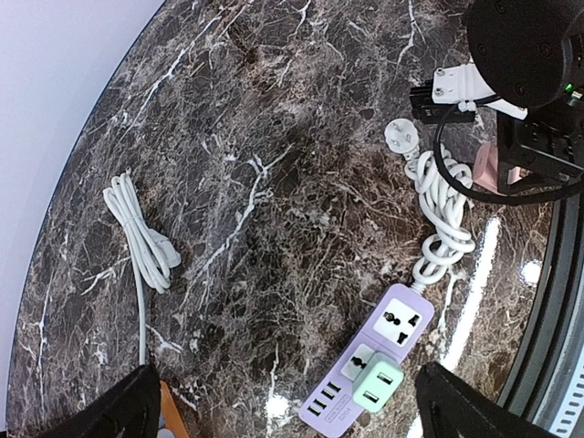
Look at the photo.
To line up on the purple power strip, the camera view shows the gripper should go down.
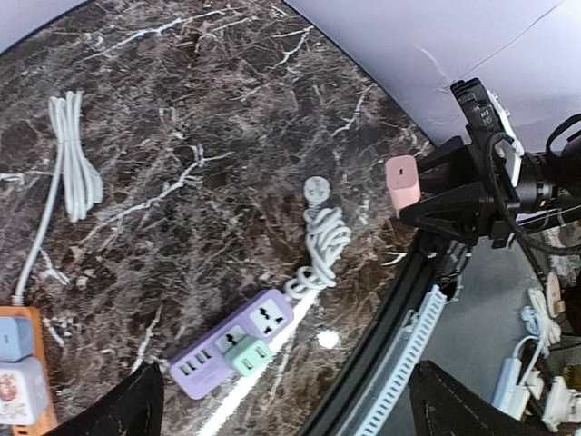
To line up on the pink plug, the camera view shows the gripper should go up.
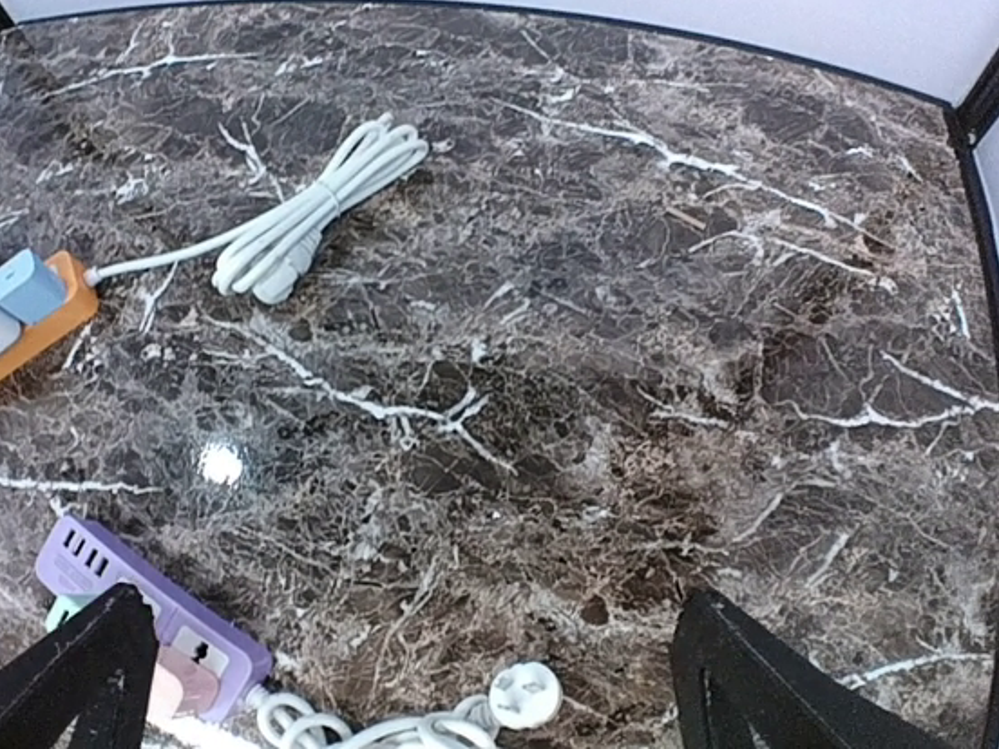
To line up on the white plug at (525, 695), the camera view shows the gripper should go down.
